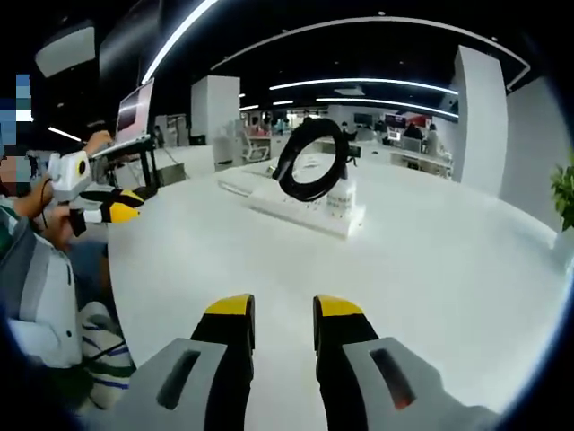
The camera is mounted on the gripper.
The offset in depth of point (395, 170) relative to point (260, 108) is -388.9 cm.
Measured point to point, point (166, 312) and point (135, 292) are 5.5 cm apart.
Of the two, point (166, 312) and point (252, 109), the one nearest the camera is point (166, 312).
